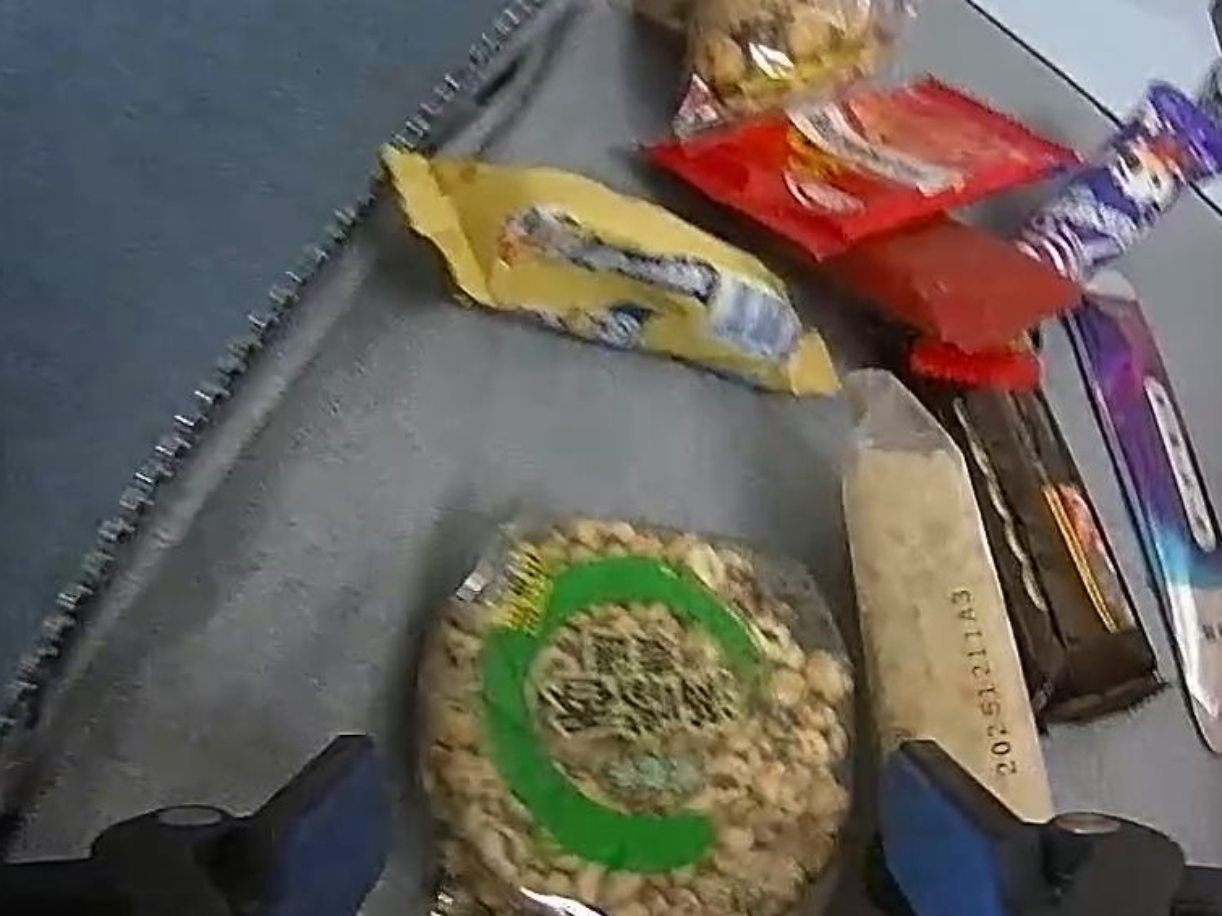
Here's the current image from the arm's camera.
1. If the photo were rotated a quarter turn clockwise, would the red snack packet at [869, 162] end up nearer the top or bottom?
bottom
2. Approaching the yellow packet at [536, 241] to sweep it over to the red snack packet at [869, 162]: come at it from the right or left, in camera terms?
left
